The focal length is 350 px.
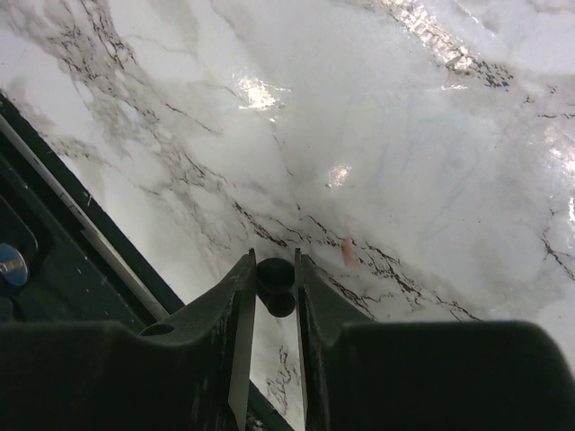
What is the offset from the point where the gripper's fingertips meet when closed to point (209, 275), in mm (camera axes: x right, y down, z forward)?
(-34, 9, 28)

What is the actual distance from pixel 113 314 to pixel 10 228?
0.086m

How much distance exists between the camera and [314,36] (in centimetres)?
12.9

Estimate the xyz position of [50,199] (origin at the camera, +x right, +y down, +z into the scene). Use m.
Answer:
(-0.146, -0.011, 0.213)

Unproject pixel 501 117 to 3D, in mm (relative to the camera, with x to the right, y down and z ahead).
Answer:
(69, -33, 114)

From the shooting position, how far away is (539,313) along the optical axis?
0.125m

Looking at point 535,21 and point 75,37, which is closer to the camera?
point 535,21

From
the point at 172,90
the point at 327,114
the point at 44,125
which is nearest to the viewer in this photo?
the point at 327,114

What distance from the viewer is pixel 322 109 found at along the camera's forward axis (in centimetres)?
13.5

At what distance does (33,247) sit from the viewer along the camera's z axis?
21.7cm

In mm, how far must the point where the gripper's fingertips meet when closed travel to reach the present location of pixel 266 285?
12

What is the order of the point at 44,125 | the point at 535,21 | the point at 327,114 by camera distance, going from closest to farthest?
the point at 535,21 < the point at 327,114 < the point at 44,125

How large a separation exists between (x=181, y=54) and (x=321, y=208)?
0.294 ft

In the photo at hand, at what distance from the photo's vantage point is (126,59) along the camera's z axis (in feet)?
0.533

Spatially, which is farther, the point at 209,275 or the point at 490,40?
the point at 209,275

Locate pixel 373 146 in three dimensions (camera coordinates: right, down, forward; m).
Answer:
(0.031, -0.026, 0.131)

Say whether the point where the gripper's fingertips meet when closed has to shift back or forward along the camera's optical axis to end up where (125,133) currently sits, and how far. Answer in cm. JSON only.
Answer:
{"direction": "forward", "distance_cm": 2.5}

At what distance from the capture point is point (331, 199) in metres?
0.143

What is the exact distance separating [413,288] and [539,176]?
2.31 inches

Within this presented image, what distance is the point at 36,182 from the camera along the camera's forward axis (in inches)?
8.41

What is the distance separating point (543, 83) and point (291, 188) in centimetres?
9.2

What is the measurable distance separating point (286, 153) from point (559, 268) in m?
0.106

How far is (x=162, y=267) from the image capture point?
188 mm

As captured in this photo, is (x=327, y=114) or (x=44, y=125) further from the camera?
(x=44, y=125)

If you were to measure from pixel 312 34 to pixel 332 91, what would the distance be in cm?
2.2

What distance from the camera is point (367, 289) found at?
14.7 centimetres

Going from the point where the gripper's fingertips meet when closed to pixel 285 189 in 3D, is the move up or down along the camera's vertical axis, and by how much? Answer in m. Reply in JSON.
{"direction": "up", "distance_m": 0.032}
